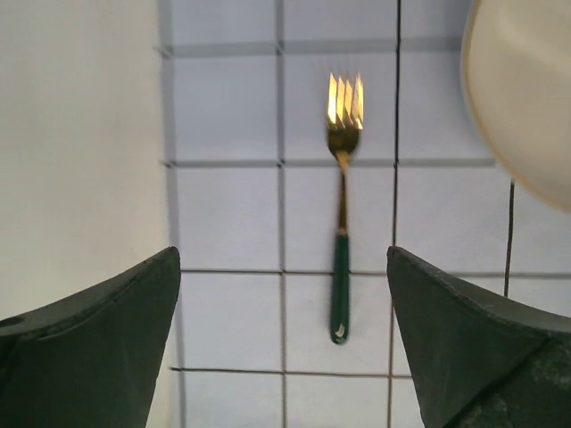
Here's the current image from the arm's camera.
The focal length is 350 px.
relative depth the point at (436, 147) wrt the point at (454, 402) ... 15.4cm
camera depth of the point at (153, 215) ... 26.6cm
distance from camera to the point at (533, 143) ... 22.8cm
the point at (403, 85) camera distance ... 24.2cm
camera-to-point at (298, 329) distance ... 26.9cm
